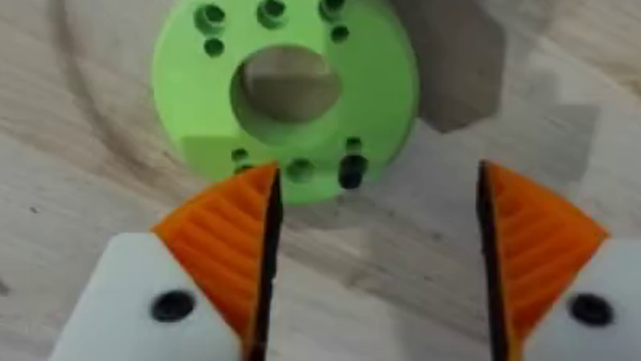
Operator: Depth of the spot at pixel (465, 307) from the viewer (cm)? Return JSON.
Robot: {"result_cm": 27.3}
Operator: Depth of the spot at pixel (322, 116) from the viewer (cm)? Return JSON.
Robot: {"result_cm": 21.2}
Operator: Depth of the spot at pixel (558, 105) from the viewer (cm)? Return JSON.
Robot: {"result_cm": 21.5}
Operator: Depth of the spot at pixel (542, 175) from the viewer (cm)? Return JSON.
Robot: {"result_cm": 23.2}
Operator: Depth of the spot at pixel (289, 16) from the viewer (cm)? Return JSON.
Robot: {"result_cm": 18.0}
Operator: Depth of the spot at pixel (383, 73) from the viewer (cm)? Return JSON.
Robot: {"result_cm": 18.9}
